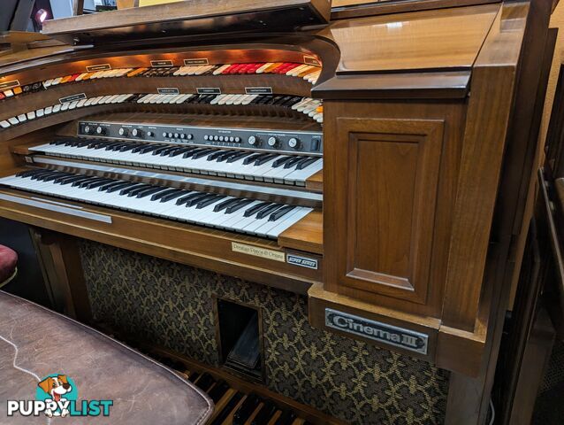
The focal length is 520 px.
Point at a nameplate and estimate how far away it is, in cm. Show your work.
Location: (377, 331)
Endpoints: (325, 316), (427, 345)
Size in the image = sqrt((427 - 325)^2 + (345 - 316)^2) = 106 px
Actual size ≈ 19.6 cm
Depth = focal length * actual size / size in the image = 520 * 19.6 / 106 = 96.2 cm
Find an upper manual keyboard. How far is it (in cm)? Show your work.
Location: (192, 160)
Endpoints: (30, 150), (322, 168)
Size in the image = sqrt((322 - 30)^2 + (168 - 150)^2) = 293 px
Actual size ≈ 77.8 cm
Depth = focal length * actual size / size in the image = 520 * 77.8 / 293 = 138.1 cm
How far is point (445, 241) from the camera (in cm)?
86.9
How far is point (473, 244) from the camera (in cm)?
83.9
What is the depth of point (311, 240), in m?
1.050
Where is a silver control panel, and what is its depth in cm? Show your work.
Location: (207, 135)
Endpoints: (78, 128), (322, 142)
Size in the image = sqrt((322 - 78)^2 + (142 - 128)^2) = 244 px
Actual size ≈ 67.1 cm
Depth = focal length * actual size / size in the image = 520 * 67.1 / 244 = 143.0 cm
